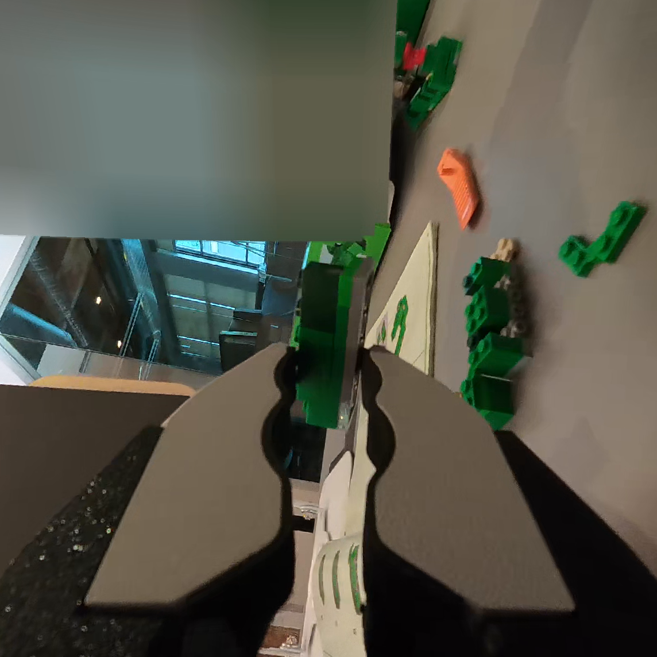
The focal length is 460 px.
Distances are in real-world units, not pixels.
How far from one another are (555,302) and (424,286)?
0.157 metres

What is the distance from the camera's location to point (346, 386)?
0.418 feet

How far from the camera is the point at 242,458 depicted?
85 millimetres

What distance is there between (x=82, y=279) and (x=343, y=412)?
557.8 cm

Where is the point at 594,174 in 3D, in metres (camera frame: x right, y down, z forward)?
(0.088, -0.050, 0.162)

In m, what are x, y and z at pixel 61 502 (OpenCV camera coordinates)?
(-0.262, 0.173, 0.434)

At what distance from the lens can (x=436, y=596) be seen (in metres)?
0.062

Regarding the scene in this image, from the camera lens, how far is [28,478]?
17.80 inches

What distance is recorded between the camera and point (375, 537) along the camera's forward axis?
6.9 centimetres

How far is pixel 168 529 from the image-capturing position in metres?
0.070

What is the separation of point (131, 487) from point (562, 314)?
0.469ft

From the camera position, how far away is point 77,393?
50.1cm

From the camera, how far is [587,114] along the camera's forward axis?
17.5 cm

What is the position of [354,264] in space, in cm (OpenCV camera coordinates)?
(0.7, -1.6, 12.3)

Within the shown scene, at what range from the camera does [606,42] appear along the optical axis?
0.174m
